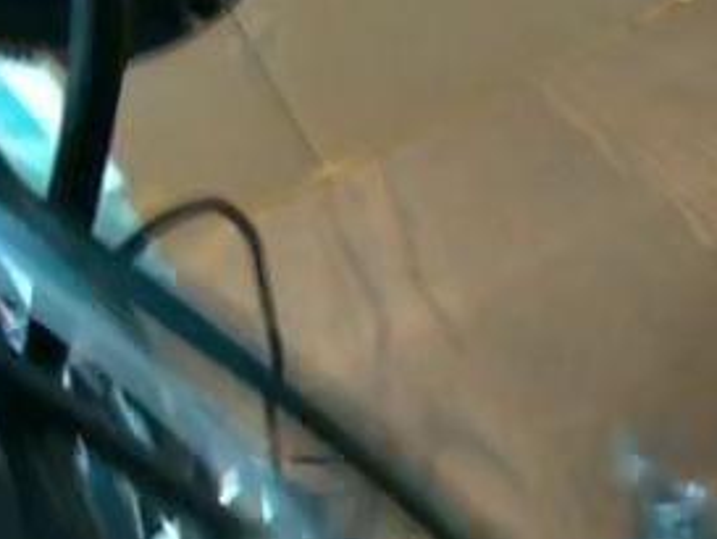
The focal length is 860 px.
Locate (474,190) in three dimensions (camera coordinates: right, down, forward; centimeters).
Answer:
(11.0, -7.4, 79.3)

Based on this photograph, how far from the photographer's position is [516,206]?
0.731 m

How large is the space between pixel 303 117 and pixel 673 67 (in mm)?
401

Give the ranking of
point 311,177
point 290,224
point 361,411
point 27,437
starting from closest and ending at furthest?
point 27,437 → point 361,411 → point 290,224 → point 311,177

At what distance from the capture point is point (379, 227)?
0.825m

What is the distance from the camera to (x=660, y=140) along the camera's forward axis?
70.3cm

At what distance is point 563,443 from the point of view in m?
0.482

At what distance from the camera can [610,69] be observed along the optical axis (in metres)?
0.872

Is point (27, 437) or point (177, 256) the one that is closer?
point (27, 437)

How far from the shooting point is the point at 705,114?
2.308 feet

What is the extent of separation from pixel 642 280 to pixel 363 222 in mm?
346

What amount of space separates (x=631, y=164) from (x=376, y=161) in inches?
13.16

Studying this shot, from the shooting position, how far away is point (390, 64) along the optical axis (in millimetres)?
941

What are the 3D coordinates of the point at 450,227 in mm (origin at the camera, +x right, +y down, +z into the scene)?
(83, -38, 755)

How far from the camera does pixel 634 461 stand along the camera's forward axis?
1.462 feet

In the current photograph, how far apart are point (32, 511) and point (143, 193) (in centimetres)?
84.2

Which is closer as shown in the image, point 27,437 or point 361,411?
point 27,437

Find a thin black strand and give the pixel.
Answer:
(400, 487)
